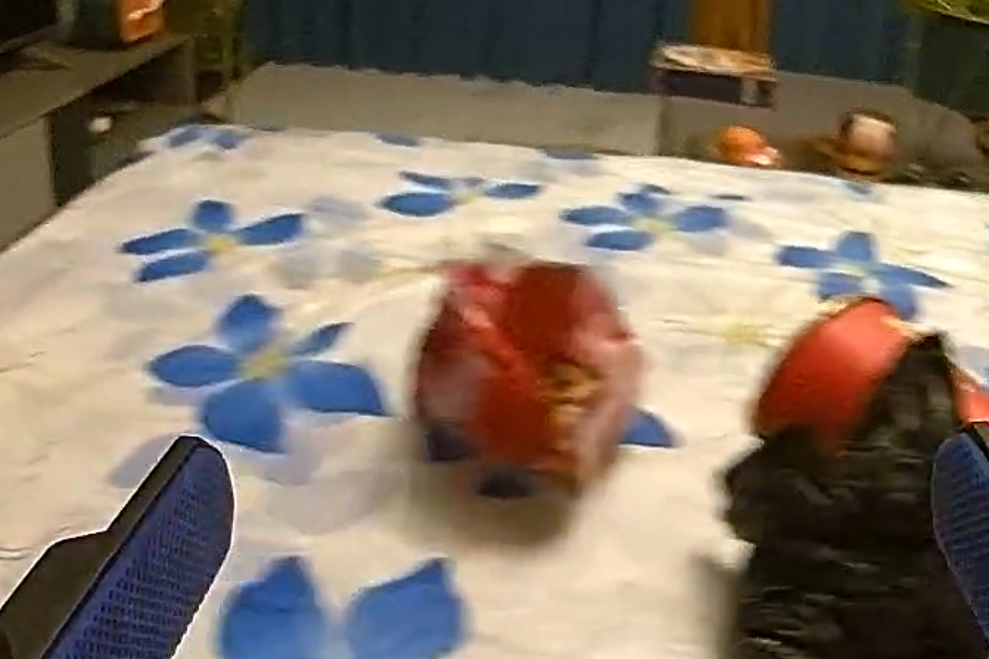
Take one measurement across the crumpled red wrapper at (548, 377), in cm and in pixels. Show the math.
Actual size: about 8.0 cm
Edge pixels: (411, 377), (640, 377)
Size in the image = 640 - 411 = 229 px
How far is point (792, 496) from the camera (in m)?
0.236
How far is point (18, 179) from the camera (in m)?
1.359
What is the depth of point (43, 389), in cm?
30.5
